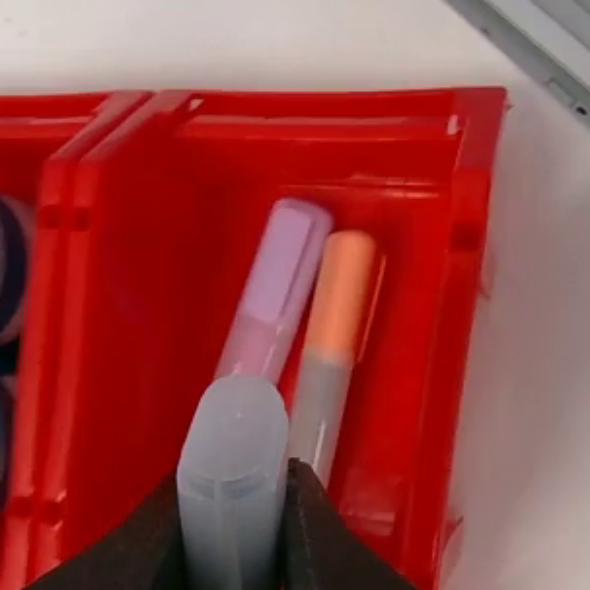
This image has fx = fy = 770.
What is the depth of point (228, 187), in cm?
28.0
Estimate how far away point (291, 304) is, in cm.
26.8
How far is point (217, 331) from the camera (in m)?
0.29
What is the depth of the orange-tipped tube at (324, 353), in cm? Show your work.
Actual span ≈ 1.7 cm
Edge pixels: (304, 349), (353, 360)
Span in the image = √((353 − 304)² + (360 − 349)²) = 50 px
Distance from the camera = focal length × actual span ÷ span in the image = 770 × 1.7 ÷ 50 = 26.2 cm
